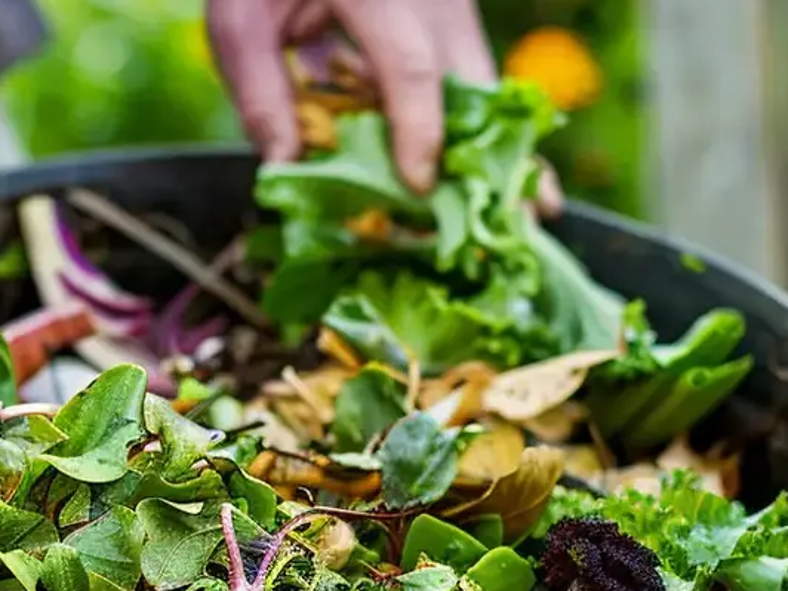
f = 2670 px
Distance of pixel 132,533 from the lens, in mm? I'd say 769 mm.
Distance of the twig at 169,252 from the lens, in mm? I'd say 1071 mm.
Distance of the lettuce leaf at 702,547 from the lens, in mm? I'd say 844 mm.
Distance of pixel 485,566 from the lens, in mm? I'd say 811 mm.
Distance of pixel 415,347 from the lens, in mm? I'd say 983 mm.
